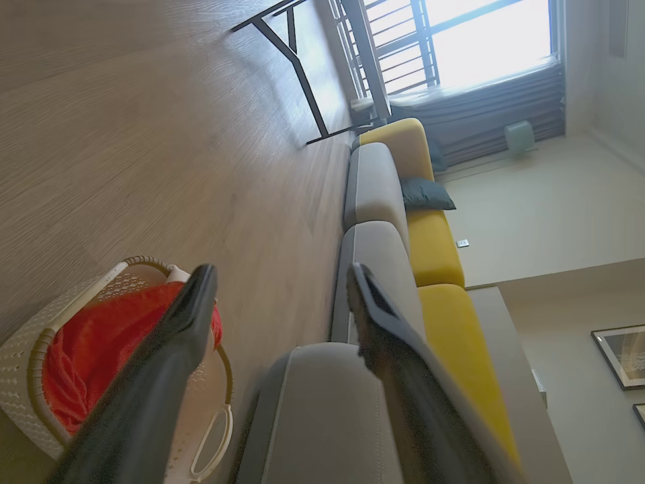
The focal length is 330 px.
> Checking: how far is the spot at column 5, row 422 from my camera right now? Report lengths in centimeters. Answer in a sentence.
From where the picture was taken, the spot at column 5, row 422 is about 34.7 centimeters away.
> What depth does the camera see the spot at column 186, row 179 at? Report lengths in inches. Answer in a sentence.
Relative to the camera, the spot at column 186, row 179 sits at a depth of 30.5 inches.
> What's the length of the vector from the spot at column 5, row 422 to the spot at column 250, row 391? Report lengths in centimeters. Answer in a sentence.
The distance of the spot at column 5, row 422 from the spot at column 250, row 391 is about 55.1 centimeters.
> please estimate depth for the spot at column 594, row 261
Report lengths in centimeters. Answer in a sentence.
The spot at column 594, row 261 appears at a camera distance of 239.7 centimeters.
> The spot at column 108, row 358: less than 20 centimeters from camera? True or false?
False.
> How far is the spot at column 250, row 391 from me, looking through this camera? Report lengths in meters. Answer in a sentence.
Looking through the camera, the spot at column 250, row 391 is about 0.838 meters away.
